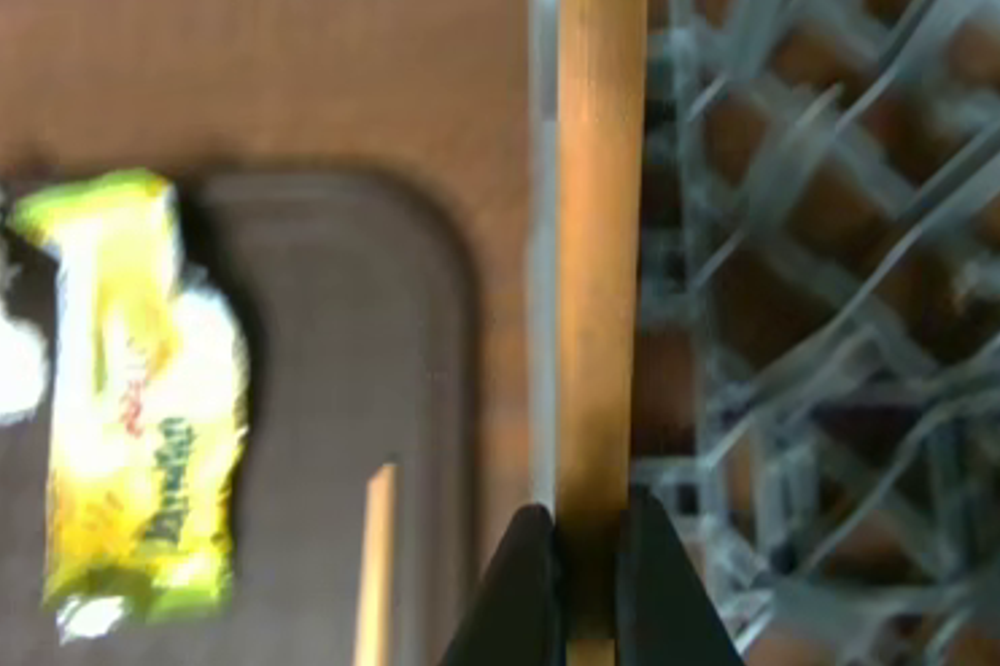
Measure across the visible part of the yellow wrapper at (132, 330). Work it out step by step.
Physical span: about 12.7 cm
Edges: (118, 173), (159, 619)
Span in the image = sqrt((159 - 118)^2 + (619 - 173)^2) = 448 px
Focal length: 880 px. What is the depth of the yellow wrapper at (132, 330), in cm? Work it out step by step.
Depth = focal length * physical span / span in the image = 880 * 12.7 / 448 = 24.9 cm
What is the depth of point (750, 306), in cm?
25.9
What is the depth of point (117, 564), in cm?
24.3
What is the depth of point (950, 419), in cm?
24.5
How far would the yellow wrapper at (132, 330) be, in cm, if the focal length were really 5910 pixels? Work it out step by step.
Depth = focal length * physical span / span in the image = 5910 * 12.7 / 448 = 167.5 cm
